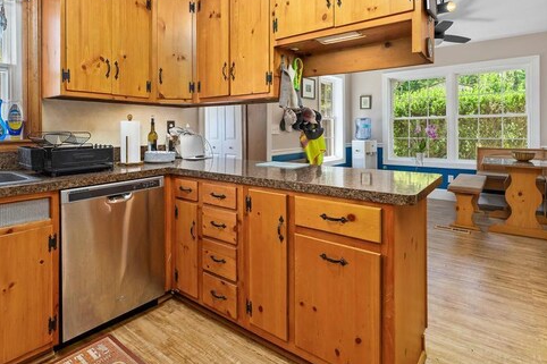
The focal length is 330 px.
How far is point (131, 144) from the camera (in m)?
2.398
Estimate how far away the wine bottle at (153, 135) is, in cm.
280.5
